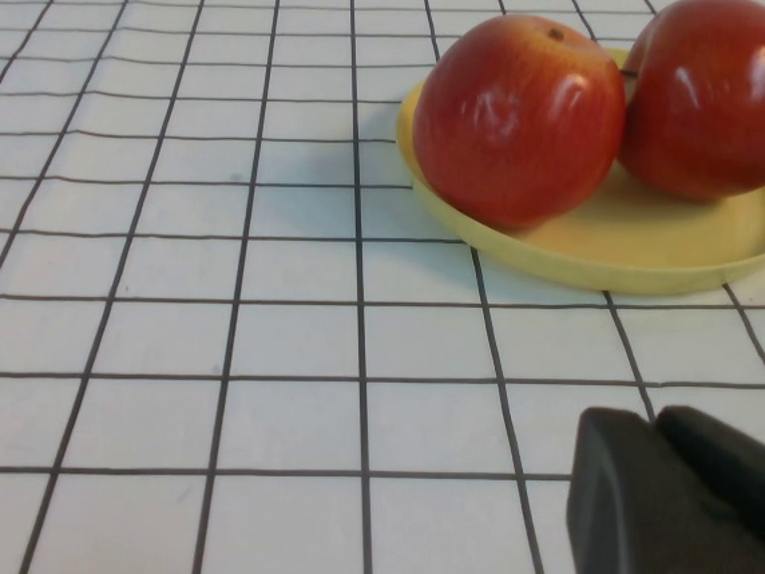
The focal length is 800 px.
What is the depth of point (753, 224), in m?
0.35
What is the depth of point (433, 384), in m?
0.28
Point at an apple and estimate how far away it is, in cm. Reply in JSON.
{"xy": [519, 113], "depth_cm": 29.4}
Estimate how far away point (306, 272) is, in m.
0.33
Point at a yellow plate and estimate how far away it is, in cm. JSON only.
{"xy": [633, 240], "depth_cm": 33.9}
